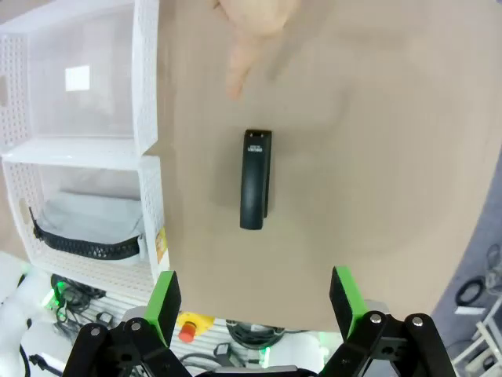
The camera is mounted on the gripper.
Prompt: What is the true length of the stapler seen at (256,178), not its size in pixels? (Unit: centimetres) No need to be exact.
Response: I'd put the stapler seen at (256,178) at 12 centimetres.

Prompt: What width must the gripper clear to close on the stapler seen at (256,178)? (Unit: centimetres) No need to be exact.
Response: I'd estimate 3 centimetres.

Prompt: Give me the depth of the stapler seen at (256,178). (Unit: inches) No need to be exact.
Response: 13 inches from the camera.

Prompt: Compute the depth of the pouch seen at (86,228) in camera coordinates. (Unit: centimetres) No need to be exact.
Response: It's roughly 38 centimetres from the lens.

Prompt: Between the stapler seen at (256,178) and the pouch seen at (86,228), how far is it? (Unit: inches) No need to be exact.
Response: 11 inches or so.

